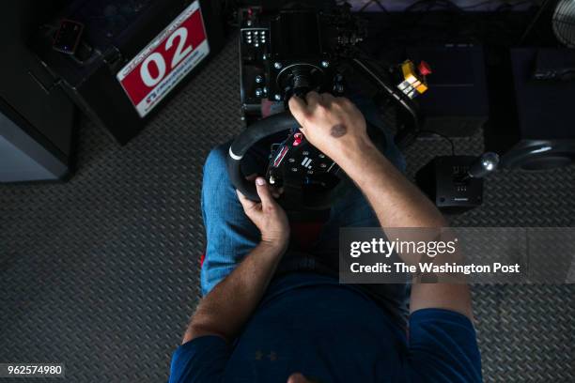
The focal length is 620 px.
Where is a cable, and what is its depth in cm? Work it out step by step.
Position in the image: (441, 136)
Endpoints: (419, 130), (454, 145)
Size in pixels = √((454 − 419)² + (145 − 130)²) = 38 px
Actual size ≈ 11.6 cm
Distance = focal length × actual size / size in pixels = 620 × 11.6 / 38 = 189.3 cm
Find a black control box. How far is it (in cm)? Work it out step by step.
Position in the image: (451, 183)
Endpoints: (423, 167), (482, 201)
Size in pixels = √((482 − 423)² + (201 − 167)²) = 68 px
Actual size ≈ 18.1 cm
Distance = focal length × actual size / size in pixels = 620 × 18.1 / 68 = 165.0 cm
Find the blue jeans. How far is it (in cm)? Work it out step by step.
Position in the image: (246, 235)
Endpoints: (207, 233), (404, 169)
Size in pixels = √((404 − 207)² + (233 − 169)²) = 207 px
Actual size ≈ 47.0 cm
Distance = focal length × actual size / size in pixels = 620 × 47.0 / 207 = 140.8 cm
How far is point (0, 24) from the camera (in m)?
1.504
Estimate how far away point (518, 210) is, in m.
1.877
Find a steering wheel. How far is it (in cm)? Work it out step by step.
Position in the image: (293, 166)
Endpoints: (229, 149), (351, 183)
Size in pixels = √((351 − 229)² + (183 − 149)²) = 127 px
Actual size ≈ 25.9 cm
Distance = focal length × actual size / size in pixels = 620 × 25.9 / 127 = 126.4 cm
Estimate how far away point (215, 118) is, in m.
1.975
